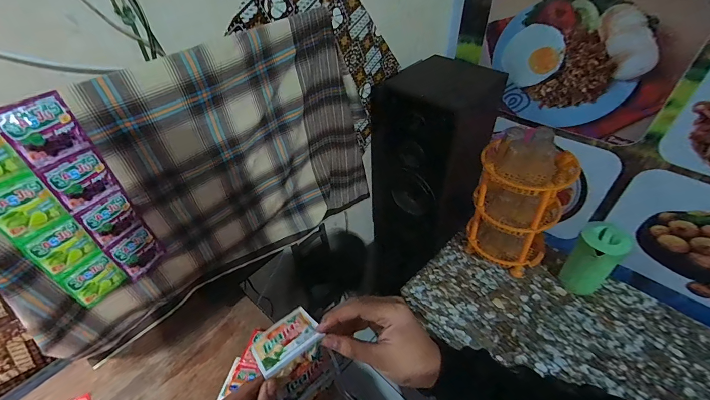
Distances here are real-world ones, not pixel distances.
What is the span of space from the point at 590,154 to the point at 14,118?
4.490ft

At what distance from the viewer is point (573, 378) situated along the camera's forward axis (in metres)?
0.779

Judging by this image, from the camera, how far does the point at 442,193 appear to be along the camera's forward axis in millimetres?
1046

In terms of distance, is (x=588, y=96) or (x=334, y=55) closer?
(x=334, y=55)

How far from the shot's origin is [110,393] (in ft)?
2.063

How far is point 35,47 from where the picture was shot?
46.1 cm

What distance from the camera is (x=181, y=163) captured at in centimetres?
57.2

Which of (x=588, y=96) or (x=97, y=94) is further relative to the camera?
(x=588, y=96)

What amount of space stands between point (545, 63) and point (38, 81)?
1177mm

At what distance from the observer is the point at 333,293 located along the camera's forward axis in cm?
130.1

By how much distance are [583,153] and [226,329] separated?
1190 mm

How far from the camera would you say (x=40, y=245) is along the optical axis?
0.454 metres

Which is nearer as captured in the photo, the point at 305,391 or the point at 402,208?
the point at 305,391

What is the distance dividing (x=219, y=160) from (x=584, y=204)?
4.113 ft

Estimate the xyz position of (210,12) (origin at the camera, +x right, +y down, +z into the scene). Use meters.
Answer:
(-0.267, -0.344, 0.610)

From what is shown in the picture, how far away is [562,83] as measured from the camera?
3.435 feet

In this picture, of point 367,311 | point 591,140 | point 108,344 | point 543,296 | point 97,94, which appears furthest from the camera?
point 591,140

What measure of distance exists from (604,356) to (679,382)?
0.153 meters

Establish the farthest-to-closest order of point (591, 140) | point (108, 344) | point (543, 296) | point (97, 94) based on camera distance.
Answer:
1. point (591, 140)
2. point (543, 296)
3. point (108, 344)
4. point (97, 94)

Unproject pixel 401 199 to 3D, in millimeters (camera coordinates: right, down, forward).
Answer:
(168, -1, 1195)

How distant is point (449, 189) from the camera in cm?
102.2

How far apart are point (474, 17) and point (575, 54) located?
0.340m

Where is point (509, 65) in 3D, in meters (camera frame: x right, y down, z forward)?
(0.524, -0.456, 1.121)
